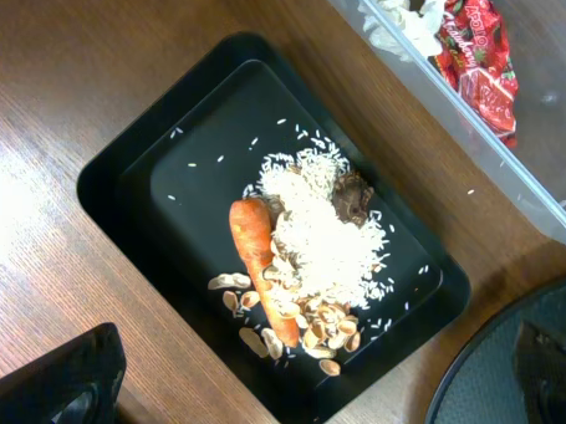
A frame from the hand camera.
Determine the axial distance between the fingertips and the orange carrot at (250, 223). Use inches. 7.8 inches
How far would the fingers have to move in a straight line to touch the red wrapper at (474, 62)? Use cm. 28.9 centimetres
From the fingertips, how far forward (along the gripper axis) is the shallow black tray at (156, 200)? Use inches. 9.1 inches
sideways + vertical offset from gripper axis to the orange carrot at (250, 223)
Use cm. left by 5.4 centimetres / down by 7.8 centimetres
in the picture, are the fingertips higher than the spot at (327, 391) yes
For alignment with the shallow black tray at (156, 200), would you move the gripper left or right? left
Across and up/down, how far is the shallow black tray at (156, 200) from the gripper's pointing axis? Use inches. left by 5.4 inches / down by 3.0 inches
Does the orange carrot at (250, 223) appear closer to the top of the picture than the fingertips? yes
